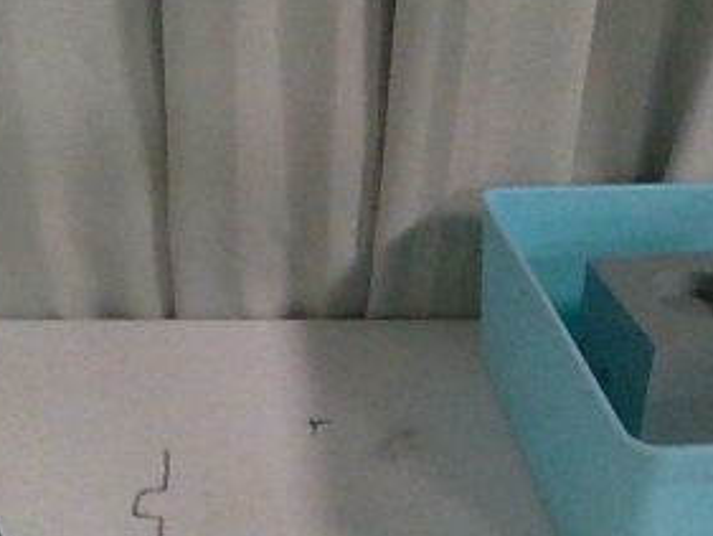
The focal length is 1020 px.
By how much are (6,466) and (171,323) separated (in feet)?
0.52

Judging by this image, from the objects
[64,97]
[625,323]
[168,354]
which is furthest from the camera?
[168,354]

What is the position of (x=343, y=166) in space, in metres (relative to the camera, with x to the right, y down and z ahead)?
(-0.008, -0.057, 0.583)

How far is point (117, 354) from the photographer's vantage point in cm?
59.7

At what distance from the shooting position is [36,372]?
22.69 inches

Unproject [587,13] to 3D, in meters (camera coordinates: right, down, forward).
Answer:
(0.121, -0.133, 0.549)

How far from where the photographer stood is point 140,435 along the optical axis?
20.91 inches

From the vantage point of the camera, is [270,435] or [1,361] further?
[1,361]

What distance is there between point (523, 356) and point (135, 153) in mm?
245

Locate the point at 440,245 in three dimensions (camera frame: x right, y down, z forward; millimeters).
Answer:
(50, -13, 613)

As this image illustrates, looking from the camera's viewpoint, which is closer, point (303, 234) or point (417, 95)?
point (417, 95)

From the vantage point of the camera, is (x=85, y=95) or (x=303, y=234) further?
(x=303, y=234)

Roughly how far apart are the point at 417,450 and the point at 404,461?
0.01 m

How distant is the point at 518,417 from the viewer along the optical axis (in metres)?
0.53

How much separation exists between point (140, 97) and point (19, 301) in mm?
157

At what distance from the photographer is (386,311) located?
641 millimetres

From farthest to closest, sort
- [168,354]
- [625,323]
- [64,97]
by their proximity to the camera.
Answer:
[168,354]
[64,97]
[625,323]

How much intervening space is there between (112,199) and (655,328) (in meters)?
0.31

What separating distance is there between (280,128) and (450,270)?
0.14 m

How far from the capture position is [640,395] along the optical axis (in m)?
0.49

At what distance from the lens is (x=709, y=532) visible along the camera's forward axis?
0.40 m

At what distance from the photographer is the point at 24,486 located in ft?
1.61

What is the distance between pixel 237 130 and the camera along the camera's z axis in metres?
0.56
